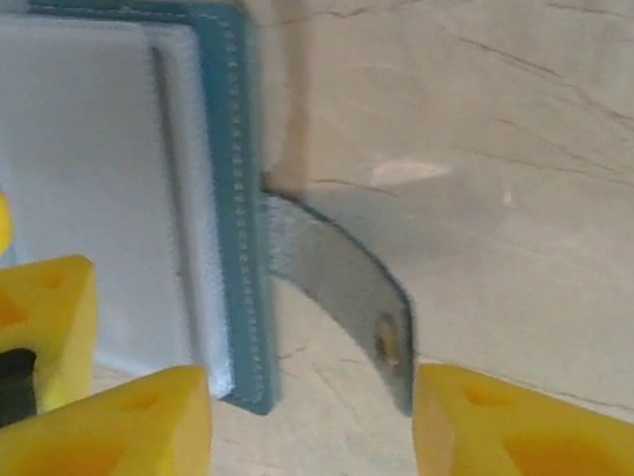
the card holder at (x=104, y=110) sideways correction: 4.5 centimeters to the left.
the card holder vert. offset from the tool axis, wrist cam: 1.8 centimeters up.
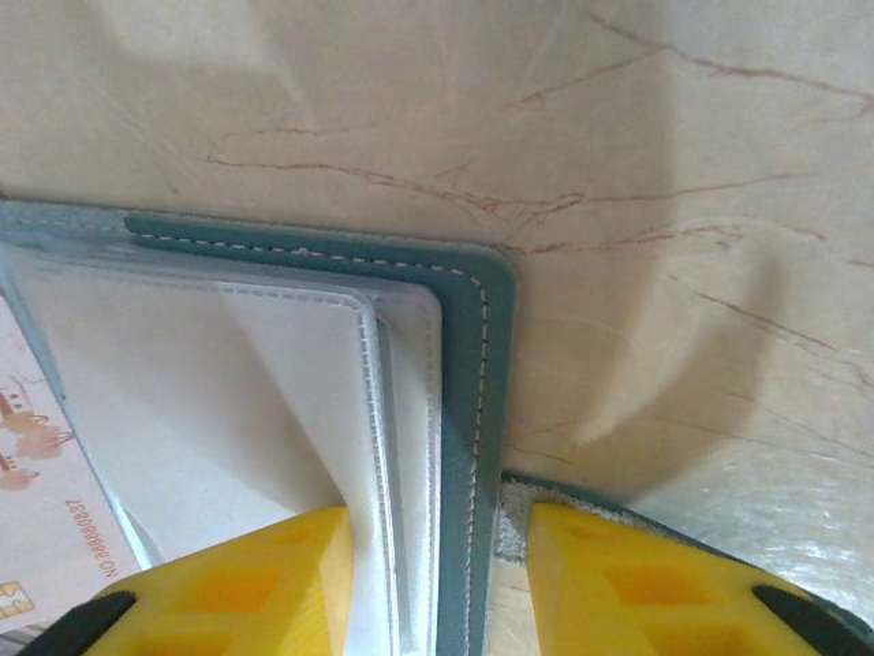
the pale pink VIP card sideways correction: 8.1 centimeters to the left.
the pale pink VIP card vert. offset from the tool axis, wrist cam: 2.2 centimeters down.
